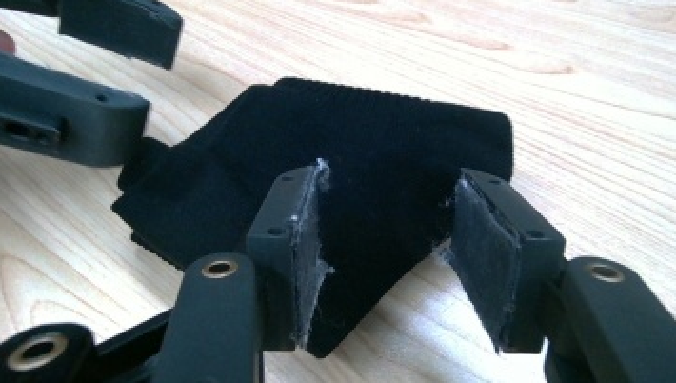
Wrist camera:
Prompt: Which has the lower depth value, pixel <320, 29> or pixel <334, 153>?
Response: Pixel <334, 153>.

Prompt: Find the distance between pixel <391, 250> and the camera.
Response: 10.9 cm, roughly.

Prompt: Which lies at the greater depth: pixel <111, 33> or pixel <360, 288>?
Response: I think pixel <111, 33>.

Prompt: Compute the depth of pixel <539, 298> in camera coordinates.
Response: Around 7.1 cm.

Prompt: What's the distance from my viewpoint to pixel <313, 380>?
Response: Close to 12.8 cm.

